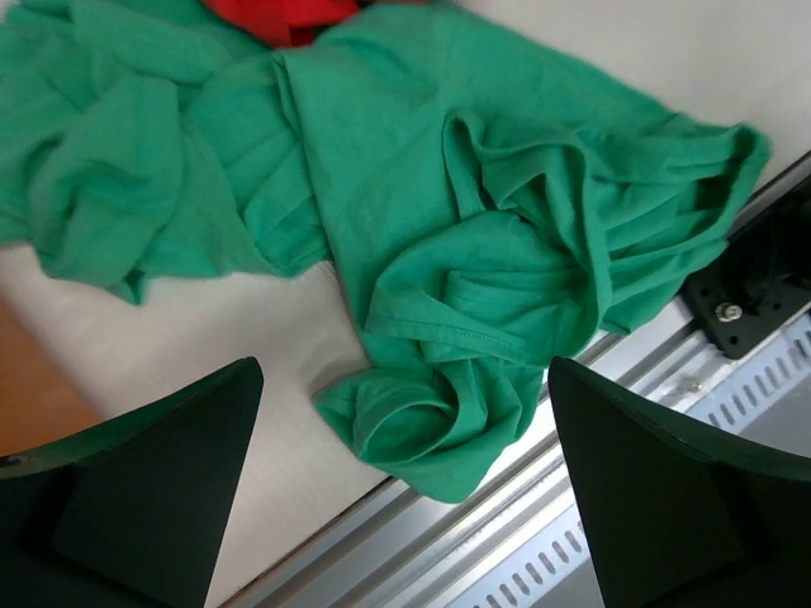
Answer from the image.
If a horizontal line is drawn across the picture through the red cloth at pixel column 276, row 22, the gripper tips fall below it.
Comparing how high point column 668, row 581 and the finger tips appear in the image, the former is lower.
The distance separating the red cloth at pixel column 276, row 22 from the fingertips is 21.0 cm.
